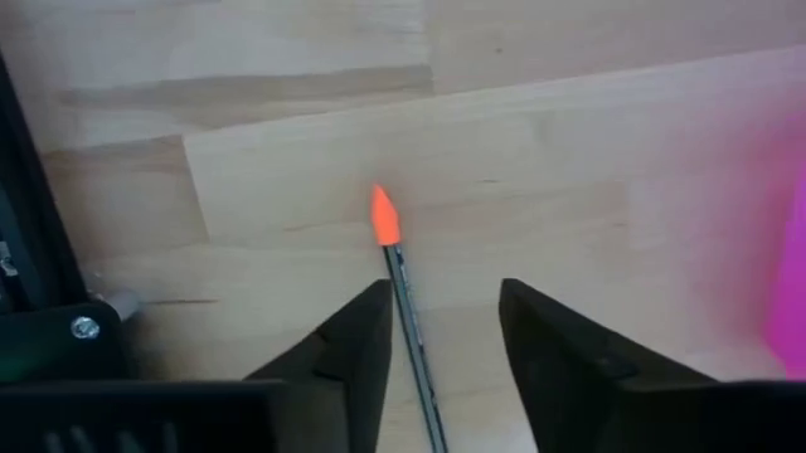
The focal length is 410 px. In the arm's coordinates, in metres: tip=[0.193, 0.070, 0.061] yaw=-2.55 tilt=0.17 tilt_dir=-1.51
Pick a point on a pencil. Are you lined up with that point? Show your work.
Pencil: pixel (401, 283)
Spot straight below the gripper: (413, 236)
Error right in the image ~ -0.006 m
Error up in the image ~ -0.021 m
Image right, in the arm's axes = (cos(yaw), sin(yaw)) = (cos(-2.55), sin(-2.55)) = (-0.830, -0.558)
Image up, in the arm's axes = (-sin(yaw), cos(yaw)) = (0.558, -0.830)
Move = error right * image right + error up * image up = -0.006 * (-0.830, -0.558) + (-0.021) * (0.558, -0.830) = (-0.007, 0.021) m
Goal = tip + move = (0.193, 0.070) + (-0.007, 0.021) = (0.186, 0.091) m
Length of the move = sqrt((-0.007)**2 + 0.021**2) = 0.022 m
Lined up (within 0.02 m)? 0.022 >= 0.02, so no
